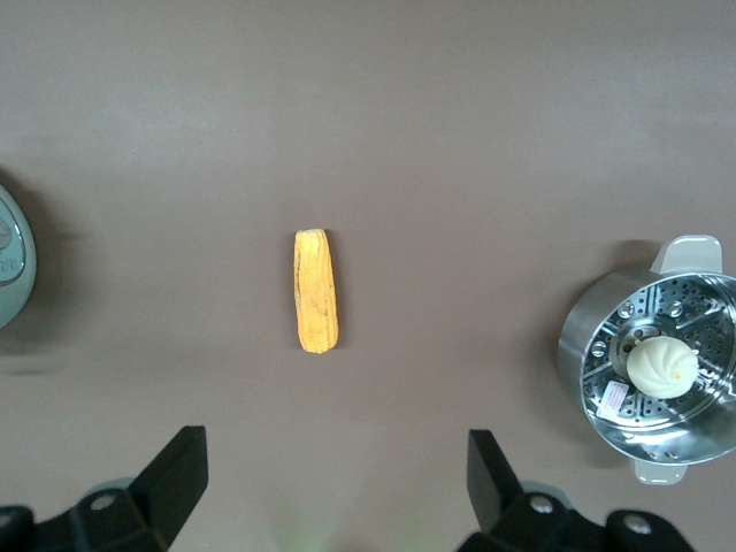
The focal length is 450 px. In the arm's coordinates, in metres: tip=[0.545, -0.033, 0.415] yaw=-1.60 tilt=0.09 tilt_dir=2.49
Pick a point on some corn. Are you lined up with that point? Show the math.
Corn: at (316, 290)
Where the gripper would land: (376, 263)
Offset right in the image: about -0.070 m
Offset up in the image: about -0.025 m
Image right, in the arm's axes = (cos(yaw), sin(yaw)) = (cos(-1.60), sin(-1.60)) = (-0.029, -1.000)
Image up, in the arm's axes = (-sin(yaw), cos(yaw)) = (1.000, -0.029)
Move = offset right * image right + offset up * image up = -0.070 * (-0.029, -1.000) + (-0.025) * (1.000, -0.029) = (-0.023, 0.071) m
Goal = tip + move = (0.545, -0.033) + (-0.023, 0.071) = (0.522, 0.038) m
Distance to move = sqrt((-0.023)^2 + 0.071^2) = 0.075 m
Lined up (within 0.02 m)? 0.075 >= 0.02, so no
